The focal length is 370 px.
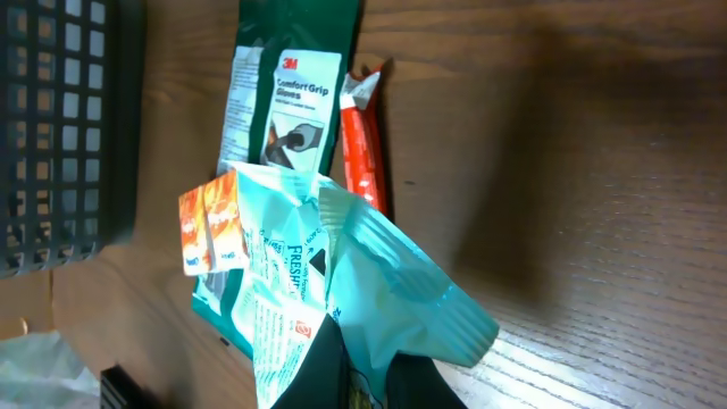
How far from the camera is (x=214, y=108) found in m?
0.361

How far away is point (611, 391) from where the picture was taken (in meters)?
0.166

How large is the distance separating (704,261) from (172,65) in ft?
1.555

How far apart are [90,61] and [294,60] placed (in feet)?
0.974

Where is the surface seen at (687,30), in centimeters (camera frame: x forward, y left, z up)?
(14.6, -13.1, 6.9)

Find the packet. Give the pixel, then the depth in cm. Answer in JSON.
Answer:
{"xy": [353, 273], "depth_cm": 8.6}

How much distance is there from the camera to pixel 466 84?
20.3 centimetres

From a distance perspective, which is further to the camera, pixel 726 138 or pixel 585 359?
pixel 585 359

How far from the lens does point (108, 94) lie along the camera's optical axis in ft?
1.428

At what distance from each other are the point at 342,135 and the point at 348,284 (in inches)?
7.37

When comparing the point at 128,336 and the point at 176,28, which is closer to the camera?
the point at 176,28

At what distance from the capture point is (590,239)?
0.555 feet

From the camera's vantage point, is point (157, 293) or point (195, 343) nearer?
point (195, 343)

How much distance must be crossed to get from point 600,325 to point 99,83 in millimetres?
525

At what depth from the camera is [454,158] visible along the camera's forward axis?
20.9cm

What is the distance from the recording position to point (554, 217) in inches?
7.01

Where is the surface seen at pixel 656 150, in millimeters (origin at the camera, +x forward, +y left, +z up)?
(153, -124, 22)

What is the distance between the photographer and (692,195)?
0.482 ft
